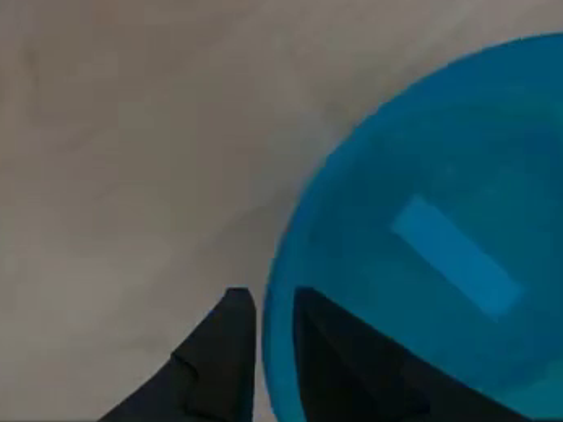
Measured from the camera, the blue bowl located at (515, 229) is 15.6 centimeters away.
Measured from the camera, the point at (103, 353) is 15.7 centimeters away.
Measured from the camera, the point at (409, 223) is 15.3 centimeters away.
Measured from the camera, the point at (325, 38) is 14.2 centimeters away.
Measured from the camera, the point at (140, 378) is 16.1 centimeters away.
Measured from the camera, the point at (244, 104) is 14.3 centimeters away.
